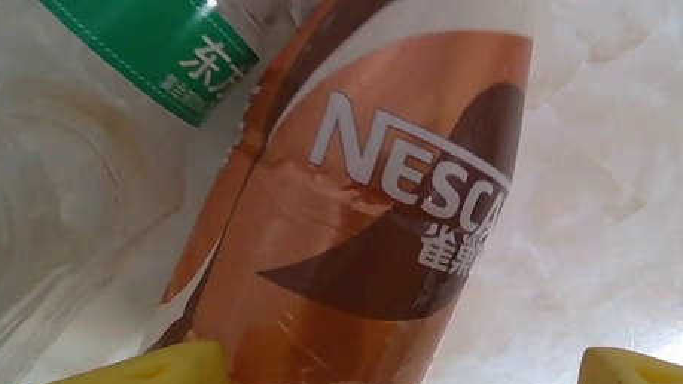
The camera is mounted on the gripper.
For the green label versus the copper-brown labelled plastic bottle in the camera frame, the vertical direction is up.
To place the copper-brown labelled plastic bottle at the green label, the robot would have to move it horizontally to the left in the image.
